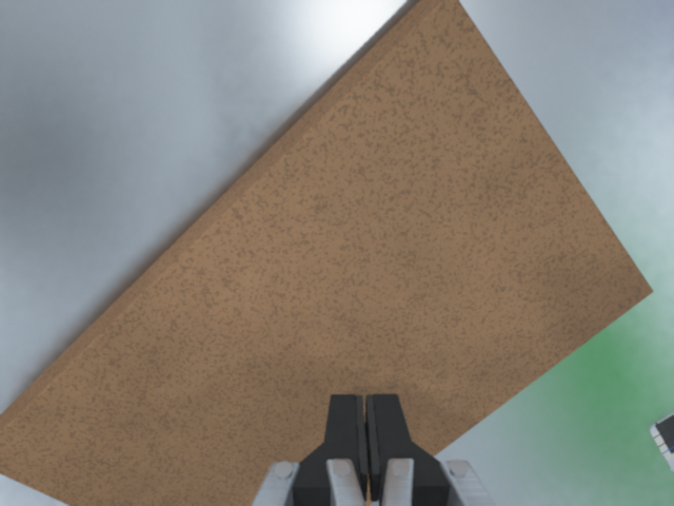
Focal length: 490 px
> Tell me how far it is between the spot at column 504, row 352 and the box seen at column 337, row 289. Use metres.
Best guess: 0.068 metres.
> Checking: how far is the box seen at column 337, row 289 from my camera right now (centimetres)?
Somewhere near 15.1 centimetres.
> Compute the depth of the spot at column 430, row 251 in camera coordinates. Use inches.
Somewhere near 5.9 inches.
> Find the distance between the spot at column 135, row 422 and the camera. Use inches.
Roughly 6.3 inches.
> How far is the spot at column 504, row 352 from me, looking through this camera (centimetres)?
The camera is 17.2 centimetres from the spot at column 504, row 352.
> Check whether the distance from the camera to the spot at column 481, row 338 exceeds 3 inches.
Yes
